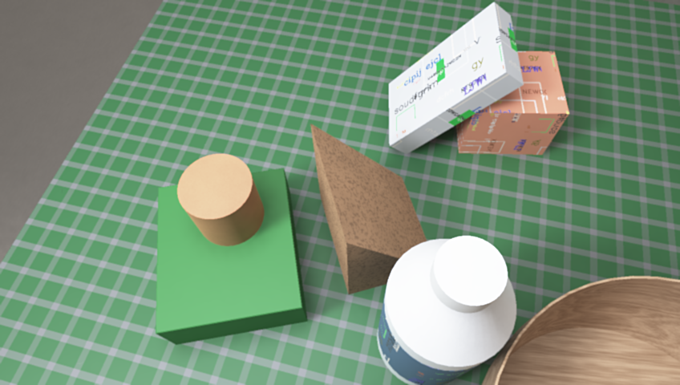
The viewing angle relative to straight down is 28 degrees.
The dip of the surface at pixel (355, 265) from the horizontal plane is 90 degrees.
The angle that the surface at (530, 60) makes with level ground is 0 degrees.
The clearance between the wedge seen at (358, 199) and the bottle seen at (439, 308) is 0.01 meters.
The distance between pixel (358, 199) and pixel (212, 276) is 0.11 meters.
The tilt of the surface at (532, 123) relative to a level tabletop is 90 degrees.
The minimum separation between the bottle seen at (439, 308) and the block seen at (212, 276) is 0.05 meters.
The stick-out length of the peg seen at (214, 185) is 0.04 meters.
